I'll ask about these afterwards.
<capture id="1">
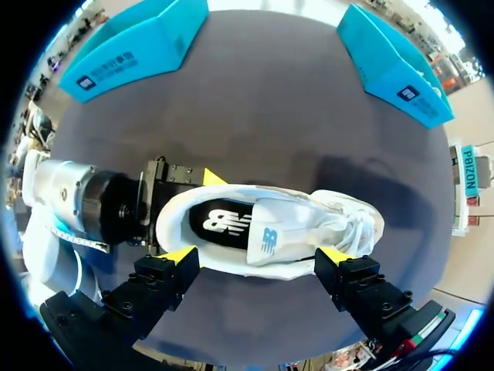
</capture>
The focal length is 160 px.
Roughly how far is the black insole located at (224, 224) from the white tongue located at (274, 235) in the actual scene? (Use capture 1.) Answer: Around 2.7 in.
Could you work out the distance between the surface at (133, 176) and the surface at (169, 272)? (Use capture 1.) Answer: Somewhere around 9.0 in.
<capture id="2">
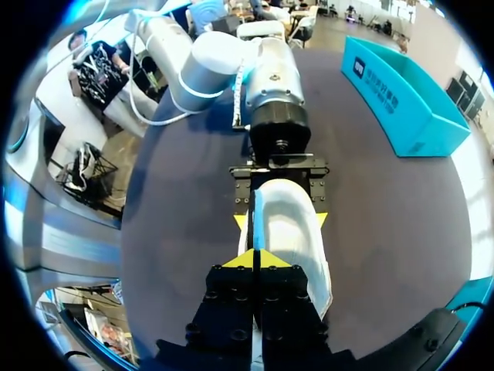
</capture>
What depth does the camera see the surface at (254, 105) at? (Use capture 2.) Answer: Around 8.7 in.
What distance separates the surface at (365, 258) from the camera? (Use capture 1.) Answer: 2.9 in or so.
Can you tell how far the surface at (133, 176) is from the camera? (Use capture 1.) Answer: I'd estimate 8.4 in.
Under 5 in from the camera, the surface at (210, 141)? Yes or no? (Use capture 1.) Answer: No.
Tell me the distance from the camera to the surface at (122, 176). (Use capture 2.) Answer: Maybe 55.4 in.
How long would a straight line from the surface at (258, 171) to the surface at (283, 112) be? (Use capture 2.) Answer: It comes to 3.6 in.
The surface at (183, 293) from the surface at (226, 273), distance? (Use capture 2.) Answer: About 8.7 in, straight-line.
